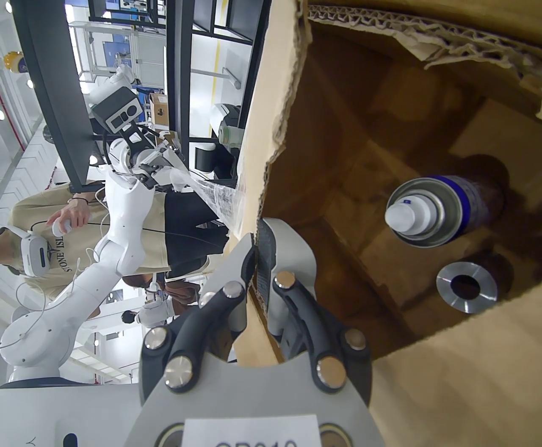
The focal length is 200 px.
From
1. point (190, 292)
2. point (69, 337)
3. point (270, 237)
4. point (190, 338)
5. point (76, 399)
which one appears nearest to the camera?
point (190, 338)

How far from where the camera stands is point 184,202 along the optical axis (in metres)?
0.869

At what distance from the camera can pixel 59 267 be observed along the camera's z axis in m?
0.751

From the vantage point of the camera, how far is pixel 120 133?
13.43 inches

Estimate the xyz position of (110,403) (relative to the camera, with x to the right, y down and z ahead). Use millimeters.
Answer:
(-303, 357, 377)

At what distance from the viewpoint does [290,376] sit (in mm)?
58

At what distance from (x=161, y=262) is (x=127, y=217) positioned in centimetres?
32.1

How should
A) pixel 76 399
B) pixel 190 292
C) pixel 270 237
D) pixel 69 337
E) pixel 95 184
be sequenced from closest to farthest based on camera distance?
1. pixel 270 237
2. pixel 76 399
3. pixel 69 337
4. pixel 95 184
5. pixel 190 292

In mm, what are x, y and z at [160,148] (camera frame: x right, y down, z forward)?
(-182, -127, 353)

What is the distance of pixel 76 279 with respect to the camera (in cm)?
50.8

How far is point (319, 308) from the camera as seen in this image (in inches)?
2.83

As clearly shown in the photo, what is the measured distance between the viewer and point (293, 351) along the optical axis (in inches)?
2.79

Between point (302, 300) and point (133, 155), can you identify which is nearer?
point (302, 300)

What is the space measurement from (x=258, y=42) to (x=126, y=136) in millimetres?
694

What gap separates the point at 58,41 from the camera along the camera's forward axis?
0.476m

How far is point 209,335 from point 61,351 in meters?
0.620

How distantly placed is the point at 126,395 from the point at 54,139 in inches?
25.14

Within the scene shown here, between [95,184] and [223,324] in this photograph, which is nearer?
[223,324]

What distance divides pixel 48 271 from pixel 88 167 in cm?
44.1

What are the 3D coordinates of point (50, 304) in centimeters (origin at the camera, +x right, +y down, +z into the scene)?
(-50.3, 19.5, 45.3)

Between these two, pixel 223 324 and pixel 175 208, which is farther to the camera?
pixel 175 208

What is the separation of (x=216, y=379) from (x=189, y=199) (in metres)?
0.903

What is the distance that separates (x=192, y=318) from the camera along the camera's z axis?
6.8 centimetres
